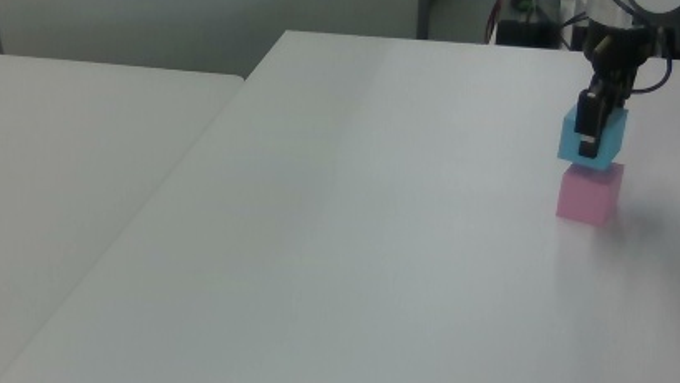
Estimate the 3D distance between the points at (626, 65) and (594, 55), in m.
0.038
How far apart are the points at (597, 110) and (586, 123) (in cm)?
4.9
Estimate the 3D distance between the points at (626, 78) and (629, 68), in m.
0.048
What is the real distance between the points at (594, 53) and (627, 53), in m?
0.038
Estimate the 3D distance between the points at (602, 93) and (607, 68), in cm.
3.1
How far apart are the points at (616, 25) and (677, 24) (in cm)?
13.0
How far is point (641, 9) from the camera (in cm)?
104.4
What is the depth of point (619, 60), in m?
1.196
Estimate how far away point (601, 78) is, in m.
1.219
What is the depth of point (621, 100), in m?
1.284
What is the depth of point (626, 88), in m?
1.261
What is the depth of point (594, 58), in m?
1.213
